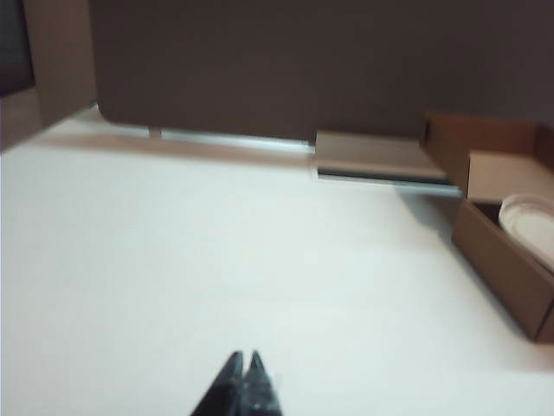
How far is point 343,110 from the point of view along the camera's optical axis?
2.470 feet

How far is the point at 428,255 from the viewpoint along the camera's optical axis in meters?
0.483

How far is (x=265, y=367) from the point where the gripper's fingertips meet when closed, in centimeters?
22.7

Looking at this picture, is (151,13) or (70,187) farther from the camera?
(151,13)

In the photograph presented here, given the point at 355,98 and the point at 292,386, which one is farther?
the point at 355,98

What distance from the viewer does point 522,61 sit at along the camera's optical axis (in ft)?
2.313

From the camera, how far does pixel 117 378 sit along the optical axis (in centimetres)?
28.4

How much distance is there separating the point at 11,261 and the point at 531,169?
27.87 inches

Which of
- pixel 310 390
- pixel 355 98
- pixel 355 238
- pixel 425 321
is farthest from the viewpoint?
pixel 355 98

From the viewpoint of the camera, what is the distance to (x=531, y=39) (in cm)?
68.6

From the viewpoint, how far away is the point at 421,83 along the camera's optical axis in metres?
0.726

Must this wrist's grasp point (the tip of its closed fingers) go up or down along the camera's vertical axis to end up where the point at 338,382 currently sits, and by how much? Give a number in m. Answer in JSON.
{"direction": "down", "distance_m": 0.094}

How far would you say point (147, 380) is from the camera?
0.935 ft

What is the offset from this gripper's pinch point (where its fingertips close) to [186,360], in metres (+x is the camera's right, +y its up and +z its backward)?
(-0.066, -0.079, -0.210)

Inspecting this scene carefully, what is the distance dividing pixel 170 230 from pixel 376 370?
28.5 cm

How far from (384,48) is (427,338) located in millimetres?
532

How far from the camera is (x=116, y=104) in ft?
2.489

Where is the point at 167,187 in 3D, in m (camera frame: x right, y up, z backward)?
(-0.174, 0.032, -0.587)

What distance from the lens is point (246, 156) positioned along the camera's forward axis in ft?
2.456

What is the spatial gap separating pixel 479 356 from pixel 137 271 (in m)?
0.328

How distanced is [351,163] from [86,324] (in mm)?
561

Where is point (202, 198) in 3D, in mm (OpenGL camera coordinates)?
(-117, 15, -565)

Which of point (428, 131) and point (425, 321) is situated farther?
point (428, 131)

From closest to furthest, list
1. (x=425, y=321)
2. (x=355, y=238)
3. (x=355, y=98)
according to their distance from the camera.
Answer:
(x=425, y=321), (x=355, y=238), (x=355, y=98)

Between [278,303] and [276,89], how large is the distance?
48.2 cm

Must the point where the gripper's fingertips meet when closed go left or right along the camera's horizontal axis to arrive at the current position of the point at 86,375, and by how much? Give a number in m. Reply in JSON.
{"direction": "left", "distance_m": 0.133}

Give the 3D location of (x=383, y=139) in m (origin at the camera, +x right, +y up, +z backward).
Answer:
(0.191, 0.135, -0.762)
